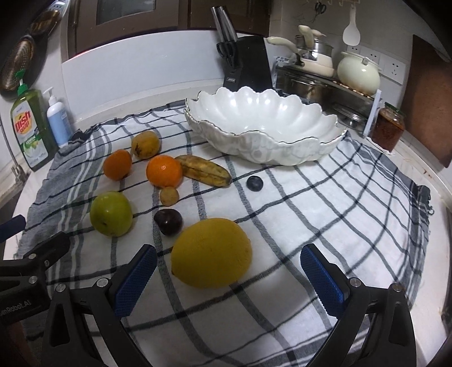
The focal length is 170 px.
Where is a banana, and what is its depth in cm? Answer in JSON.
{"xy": [198, 168], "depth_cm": 20.9}
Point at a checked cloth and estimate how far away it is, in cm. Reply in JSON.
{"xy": [350, 203], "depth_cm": 20.7}
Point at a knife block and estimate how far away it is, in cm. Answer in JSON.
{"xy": [251, 73], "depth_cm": 43.8}
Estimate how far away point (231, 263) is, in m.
0.11
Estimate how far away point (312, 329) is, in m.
0.10
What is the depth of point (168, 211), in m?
0.17
